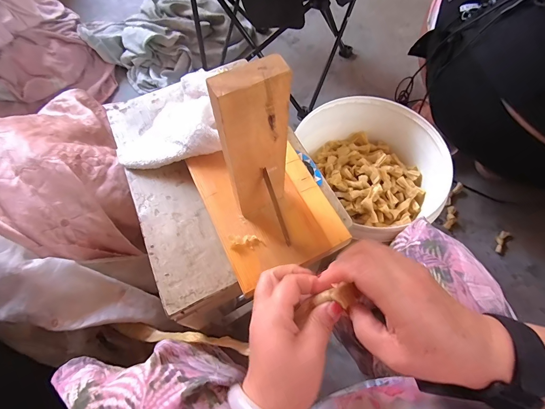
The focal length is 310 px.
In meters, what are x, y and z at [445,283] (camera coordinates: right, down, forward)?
(0.199, 0.092, 0.355)

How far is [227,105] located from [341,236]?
0.700ft

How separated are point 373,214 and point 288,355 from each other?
39.7cm

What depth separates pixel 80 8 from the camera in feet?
4.701

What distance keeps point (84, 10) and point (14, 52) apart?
0.671m

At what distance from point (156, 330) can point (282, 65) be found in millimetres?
480

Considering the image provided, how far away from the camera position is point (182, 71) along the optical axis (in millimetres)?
1084

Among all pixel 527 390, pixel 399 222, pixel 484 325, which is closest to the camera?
pixel 527 390

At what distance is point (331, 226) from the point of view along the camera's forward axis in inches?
14.41

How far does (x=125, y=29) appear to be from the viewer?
112.1 centimetres

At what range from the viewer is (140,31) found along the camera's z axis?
1.067 m

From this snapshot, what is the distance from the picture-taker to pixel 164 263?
37.6 centimetres

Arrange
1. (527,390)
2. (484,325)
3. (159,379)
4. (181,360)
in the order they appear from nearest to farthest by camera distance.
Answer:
1. (527,390)
2. (484,325)
3. (159,379)
4. (181,360)

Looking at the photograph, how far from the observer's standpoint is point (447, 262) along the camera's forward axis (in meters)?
0.363

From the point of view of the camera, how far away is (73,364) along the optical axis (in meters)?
0.351

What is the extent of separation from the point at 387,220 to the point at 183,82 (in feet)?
1.464

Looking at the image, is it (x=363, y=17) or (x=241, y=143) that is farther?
(x=363, y=17)

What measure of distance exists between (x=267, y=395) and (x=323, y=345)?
0.186 ft

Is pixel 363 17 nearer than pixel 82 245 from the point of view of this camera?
No

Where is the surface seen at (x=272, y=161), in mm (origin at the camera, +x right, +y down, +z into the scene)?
(0, -43, 304)

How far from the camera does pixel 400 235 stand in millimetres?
477

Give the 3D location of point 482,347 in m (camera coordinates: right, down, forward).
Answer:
(0.150, 0.103, 0.220)

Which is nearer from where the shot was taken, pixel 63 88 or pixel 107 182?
pixel 107 182
